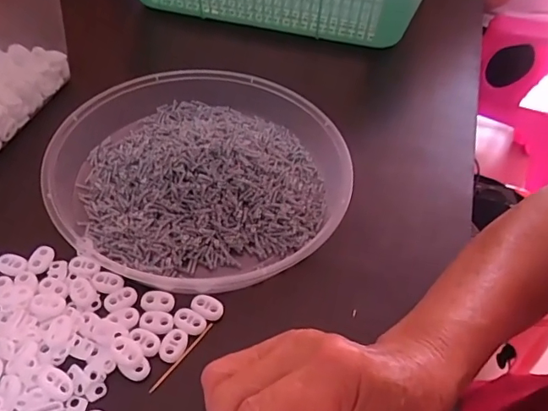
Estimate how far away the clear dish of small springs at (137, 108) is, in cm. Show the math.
Opposite edges: (39, 180), (353, 180)
Real span ≈ 25.5 cm
Apparent span = 353 - 39 = 314 px
Focal length ≈ 490 px
Distance = focal length * real span / apparent span = 490 * 25.5 / 314 = 39.8 cm
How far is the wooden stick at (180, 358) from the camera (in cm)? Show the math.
Opposite edges: (213, 323), (148, 394)
Real span ≈ 6.1 cm
Apparent span = sqrt((213 - 148)^2 + (394 - 323)^2) = 96 px
Distance = focal length * real span / apparent span = 490 * 6.1 / 96 = 31.1 cm
